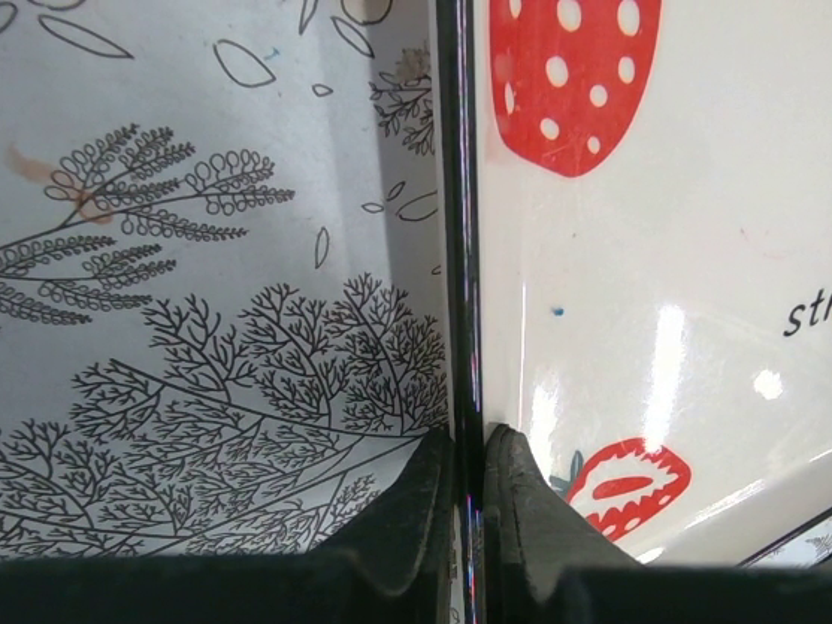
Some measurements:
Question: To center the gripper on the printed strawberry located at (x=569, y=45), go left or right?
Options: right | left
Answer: right

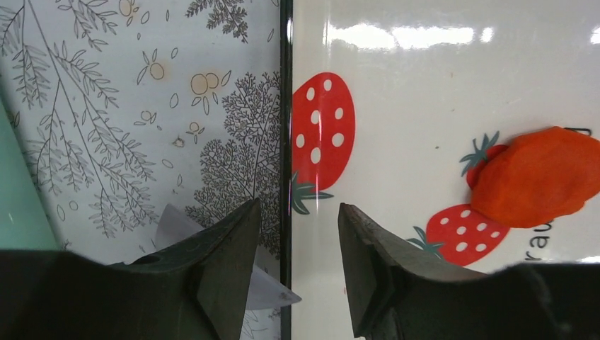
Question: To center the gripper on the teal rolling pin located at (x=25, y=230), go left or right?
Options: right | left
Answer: left

